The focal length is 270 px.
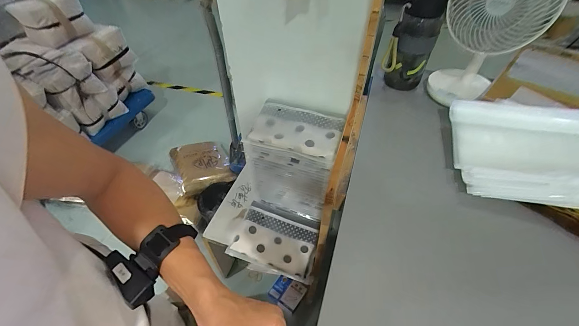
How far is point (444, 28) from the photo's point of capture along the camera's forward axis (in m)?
0.560

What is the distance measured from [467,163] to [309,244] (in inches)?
17.15

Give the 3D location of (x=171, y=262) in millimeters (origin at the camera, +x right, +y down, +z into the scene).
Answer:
(-142, 119, 329)

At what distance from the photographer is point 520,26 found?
0.461 metres

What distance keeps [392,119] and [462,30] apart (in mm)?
201

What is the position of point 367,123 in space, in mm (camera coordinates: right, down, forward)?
(179, -92, 629)

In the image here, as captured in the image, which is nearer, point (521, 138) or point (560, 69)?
point (521, 138)

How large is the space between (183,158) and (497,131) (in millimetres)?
1156

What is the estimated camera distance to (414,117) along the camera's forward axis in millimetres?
572

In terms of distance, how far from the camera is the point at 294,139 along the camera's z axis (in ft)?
2.096

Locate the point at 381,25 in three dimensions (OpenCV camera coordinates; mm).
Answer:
(240, -357, 711)

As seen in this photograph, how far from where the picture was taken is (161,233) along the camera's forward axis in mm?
338

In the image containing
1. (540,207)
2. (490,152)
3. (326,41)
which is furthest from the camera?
(326,41)

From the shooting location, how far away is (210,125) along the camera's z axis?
5.298ft

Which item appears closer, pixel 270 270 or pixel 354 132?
pixel 354 132

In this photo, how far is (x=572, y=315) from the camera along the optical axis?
1.090 ft

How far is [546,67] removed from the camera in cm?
61.0

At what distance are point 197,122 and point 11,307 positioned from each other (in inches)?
59.88

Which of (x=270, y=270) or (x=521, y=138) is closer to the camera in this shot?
(x=521, y=138)

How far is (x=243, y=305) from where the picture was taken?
0.313m

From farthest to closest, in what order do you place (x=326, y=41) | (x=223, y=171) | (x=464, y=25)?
(x=223, y=171), (x=326, y=41), (x=464, y=25)

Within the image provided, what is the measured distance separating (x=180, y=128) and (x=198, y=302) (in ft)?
4.836

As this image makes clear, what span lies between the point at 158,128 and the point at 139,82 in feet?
0.856
